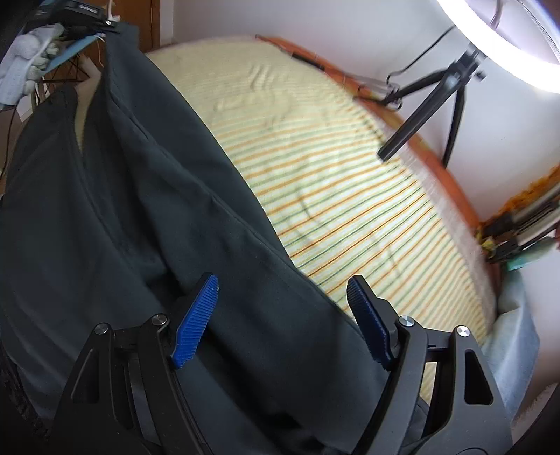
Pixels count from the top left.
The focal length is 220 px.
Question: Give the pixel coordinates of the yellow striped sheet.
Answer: (350, 182)

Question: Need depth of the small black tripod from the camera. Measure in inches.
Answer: 7 inches

